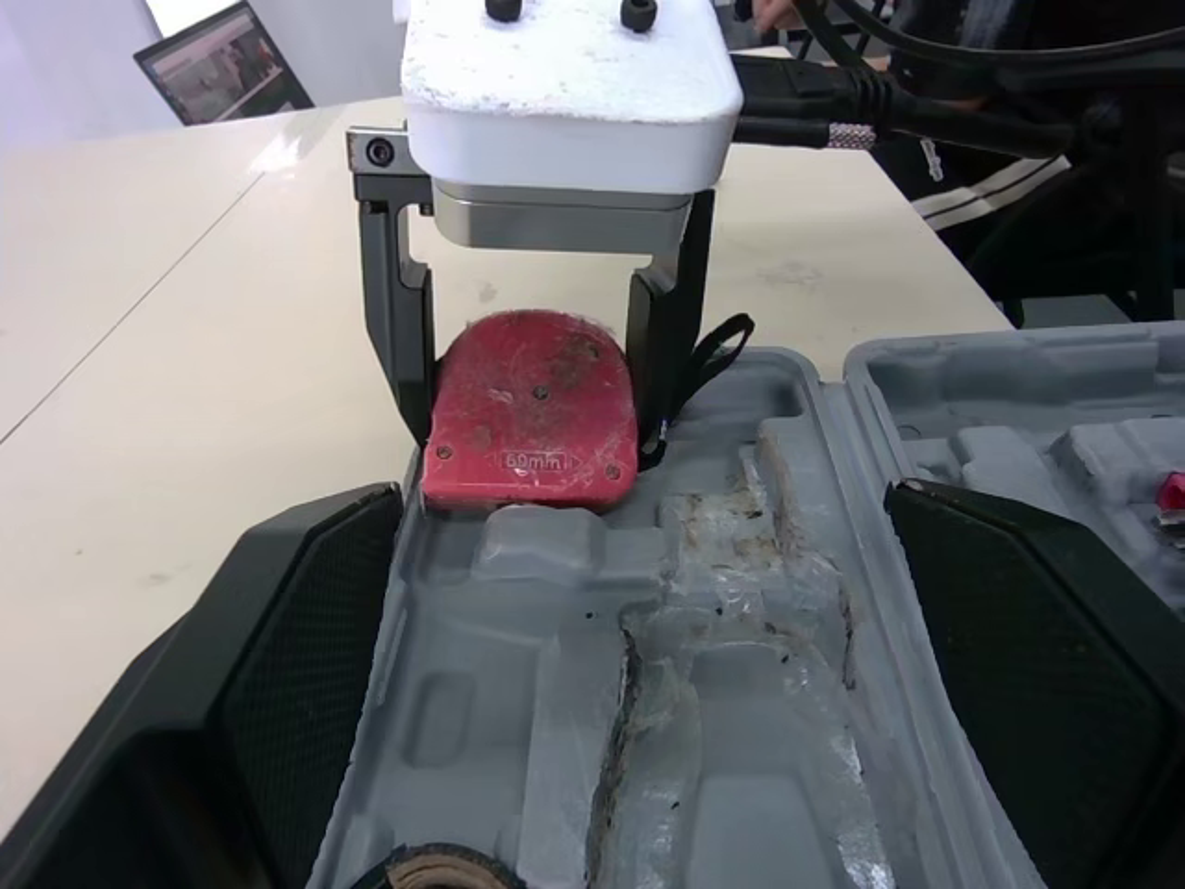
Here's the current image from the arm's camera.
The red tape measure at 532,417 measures 5.5 cm across.
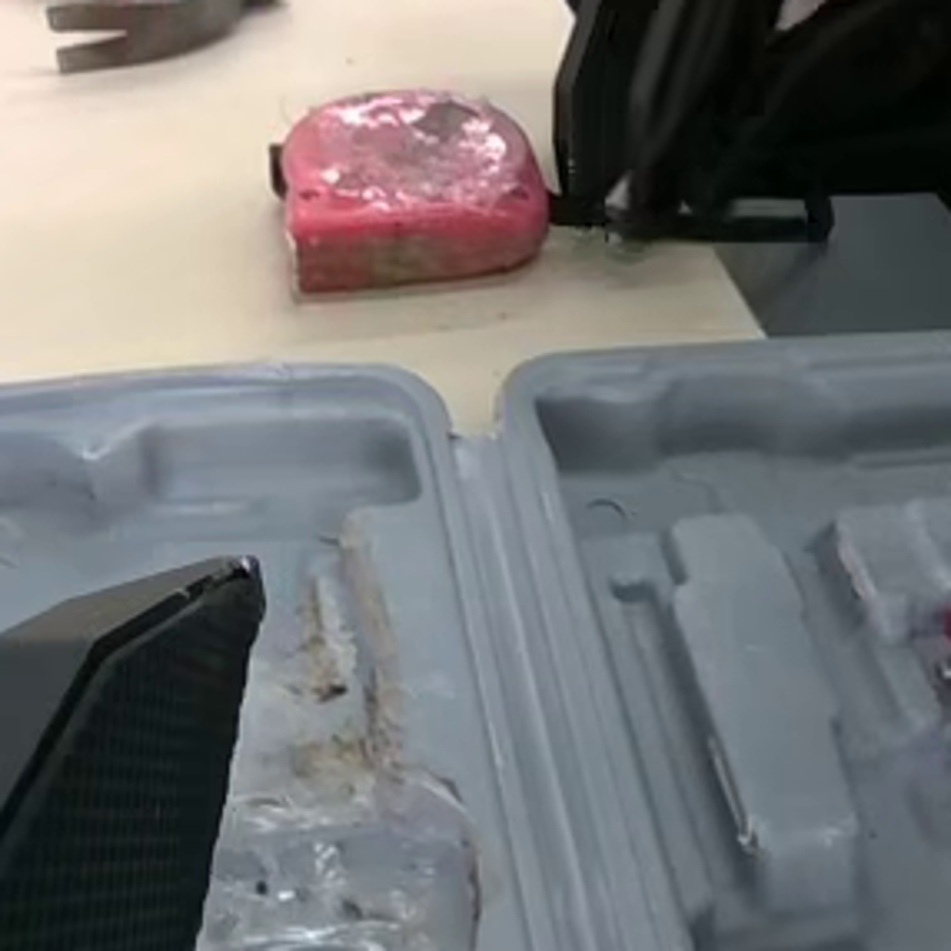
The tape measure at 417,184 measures 5.8 cm across.
